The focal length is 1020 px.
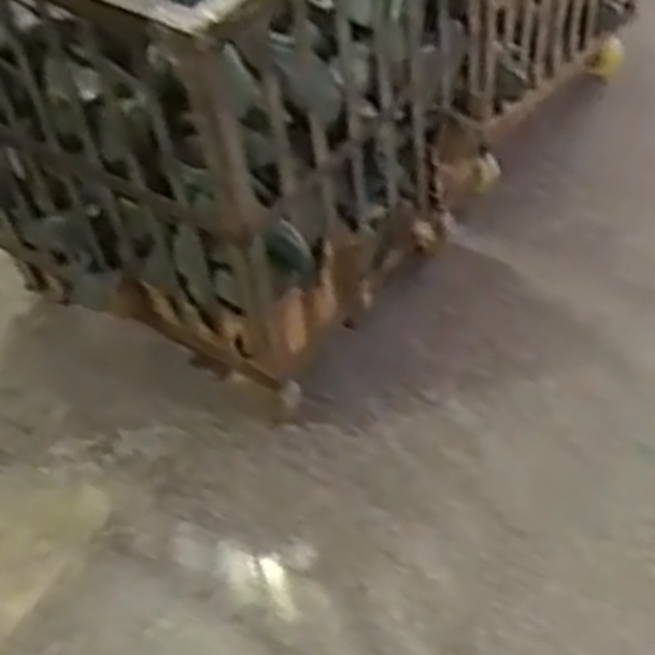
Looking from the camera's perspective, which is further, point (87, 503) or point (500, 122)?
point (500, 122)

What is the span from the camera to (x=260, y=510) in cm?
164.3

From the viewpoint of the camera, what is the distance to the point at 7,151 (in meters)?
1.630

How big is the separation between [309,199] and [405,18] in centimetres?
30.4

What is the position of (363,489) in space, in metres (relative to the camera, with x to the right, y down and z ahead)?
(0.058, 0.261, 1.628)

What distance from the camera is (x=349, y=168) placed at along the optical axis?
1517mm

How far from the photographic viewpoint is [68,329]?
1906 mm

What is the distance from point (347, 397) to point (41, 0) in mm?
766

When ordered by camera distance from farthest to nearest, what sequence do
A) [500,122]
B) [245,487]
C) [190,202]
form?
[500,122]
[245,487]
[190,202]

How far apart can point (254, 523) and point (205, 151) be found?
2.036 ft

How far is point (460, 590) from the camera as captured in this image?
151.1cm

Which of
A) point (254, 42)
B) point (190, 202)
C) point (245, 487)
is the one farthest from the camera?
point (245, 487)

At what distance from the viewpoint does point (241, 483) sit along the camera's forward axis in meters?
1.688

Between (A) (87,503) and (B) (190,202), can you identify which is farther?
(A) (87,503)

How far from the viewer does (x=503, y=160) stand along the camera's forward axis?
6.763 feet

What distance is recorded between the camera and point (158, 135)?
1.389 metres

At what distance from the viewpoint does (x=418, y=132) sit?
1644 mm

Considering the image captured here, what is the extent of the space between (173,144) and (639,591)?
35.93 inches

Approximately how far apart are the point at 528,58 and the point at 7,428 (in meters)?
1.176

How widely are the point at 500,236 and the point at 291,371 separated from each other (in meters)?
0.547

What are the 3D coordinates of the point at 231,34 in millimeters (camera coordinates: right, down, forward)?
(-108, -335, 1224)

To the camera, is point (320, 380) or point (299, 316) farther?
point (320, 380)

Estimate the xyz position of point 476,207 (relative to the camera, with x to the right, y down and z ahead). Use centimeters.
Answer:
(29.3, -23.3, 200.7)
